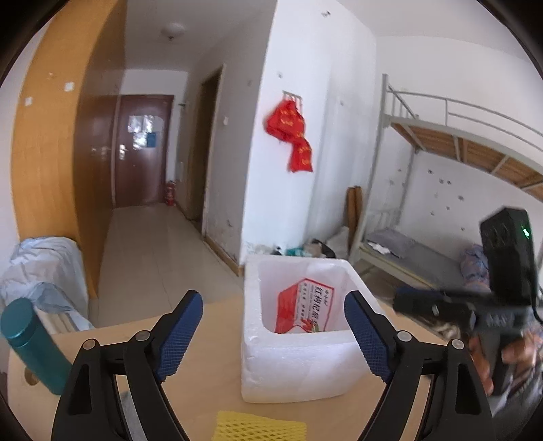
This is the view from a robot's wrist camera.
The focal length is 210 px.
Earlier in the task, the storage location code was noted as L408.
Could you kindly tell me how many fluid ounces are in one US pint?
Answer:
There are 16 US fluid ounces in one US pint.
What depth does the camera see pixel 361,74 at (metres)?
Answer:
Maybe 1.73 m.
Please compare the point at 292,135 and the white foam box at 299,369 and say which is nearer to the camera.
Answer:
The white foam box is closest.
Of the red printed label at 303,310 and pixel 366,171, which lies nearer to the camera?
Answer:
Closer: the red printed label at 303,310
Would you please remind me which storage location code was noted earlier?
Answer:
L408.
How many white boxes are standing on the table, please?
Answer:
Just one.
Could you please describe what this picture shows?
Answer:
A white box with a red and white item inside sits on a light wooden table, with black gripper fingers in front and a room with a bunk bed and an open doorway behind.
is the light wooden table at 210,339 closer than 0.5 m to the camera
Yes or no?
Answer:
yes
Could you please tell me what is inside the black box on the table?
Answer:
The box is actually white, and it holds a red and white printed item.
